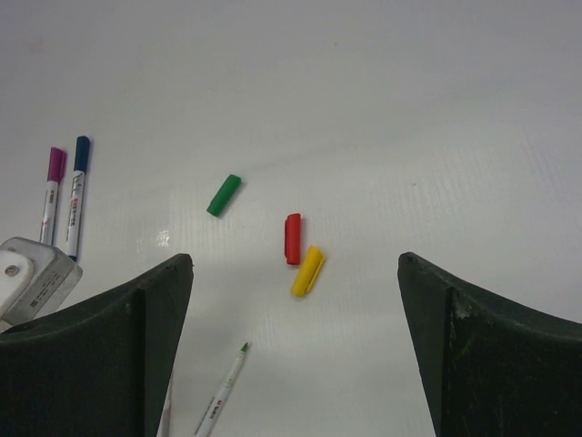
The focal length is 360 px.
From the camera's view, which way would the green cap at <224, 195> have to be slid to move it away from the gripper, right or left? Format: JSON
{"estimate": "left"}
Reading the image line by line, starting at the top like a page of text, which of the green cap at <224, 195> or the yellow cap at <307, 271> comes later? Format: JSON
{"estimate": "the yellow cap"}
From the camera's view, to sweep the green cap at <224, 195> away from the gripper, do you sweep to the left? Format: JSON
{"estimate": "yes"}
